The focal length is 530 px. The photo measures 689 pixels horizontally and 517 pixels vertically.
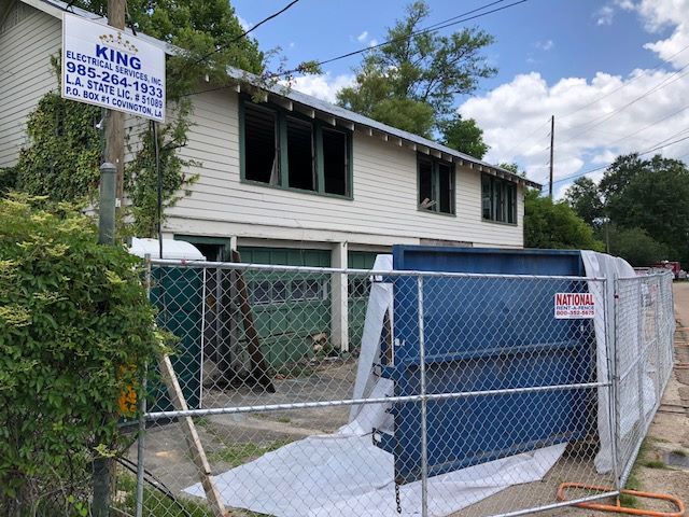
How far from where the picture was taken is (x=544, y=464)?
482 centimetres

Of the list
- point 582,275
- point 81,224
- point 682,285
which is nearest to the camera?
point 81,224

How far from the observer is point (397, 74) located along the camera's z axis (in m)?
37.2

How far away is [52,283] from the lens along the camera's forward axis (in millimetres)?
2234

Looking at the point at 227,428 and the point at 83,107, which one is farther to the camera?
the point at 83,107

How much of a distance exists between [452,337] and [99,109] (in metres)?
7.20

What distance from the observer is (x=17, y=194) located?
2844 mm

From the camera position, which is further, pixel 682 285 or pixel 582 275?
pixel 682 285

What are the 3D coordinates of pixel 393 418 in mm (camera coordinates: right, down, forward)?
(412, 1345, 4488)

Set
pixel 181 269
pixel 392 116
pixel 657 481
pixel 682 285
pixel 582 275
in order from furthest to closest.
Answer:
pixel 682 285 → pixel 392 116 → pixel 181 269 → pixel 582 275 → pixel 657 481

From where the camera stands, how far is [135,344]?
7.89ft

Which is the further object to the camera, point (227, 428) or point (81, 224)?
point (227, 428)

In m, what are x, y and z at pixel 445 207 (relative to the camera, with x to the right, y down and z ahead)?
(2.94, -1.49, 15.58)

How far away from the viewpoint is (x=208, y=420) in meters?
6.72

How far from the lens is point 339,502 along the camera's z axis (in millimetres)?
4027

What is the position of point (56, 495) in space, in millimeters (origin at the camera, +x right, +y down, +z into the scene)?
(-1339, 1104, 2480)

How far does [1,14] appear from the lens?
11219mm

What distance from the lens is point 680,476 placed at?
4.71 m

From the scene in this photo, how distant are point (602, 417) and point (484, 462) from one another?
127 centimetres

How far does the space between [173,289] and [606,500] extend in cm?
497

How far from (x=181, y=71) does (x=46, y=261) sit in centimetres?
653

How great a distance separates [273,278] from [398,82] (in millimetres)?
30126

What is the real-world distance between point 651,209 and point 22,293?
87088 millimetres
